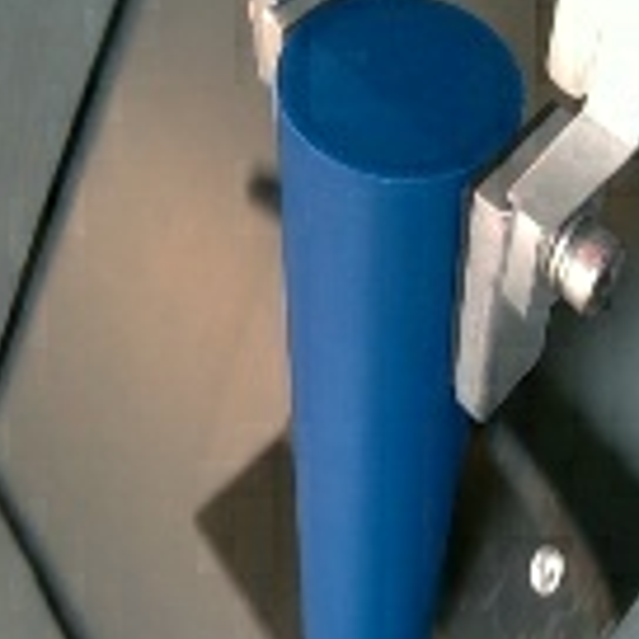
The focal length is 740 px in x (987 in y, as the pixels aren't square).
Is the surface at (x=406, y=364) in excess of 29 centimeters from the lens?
no
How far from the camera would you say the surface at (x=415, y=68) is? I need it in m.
0.125 meters, roughly.
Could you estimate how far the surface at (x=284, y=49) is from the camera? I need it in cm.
12.9 centimeters, roughly.
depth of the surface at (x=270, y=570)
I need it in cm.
Depth: 24.9 centimeters.
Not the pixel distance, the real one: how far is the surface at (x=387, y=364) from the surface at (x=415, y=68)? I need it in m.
That's roughly 0.038 meters.
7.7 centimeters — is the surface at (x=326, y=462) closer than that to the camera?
no
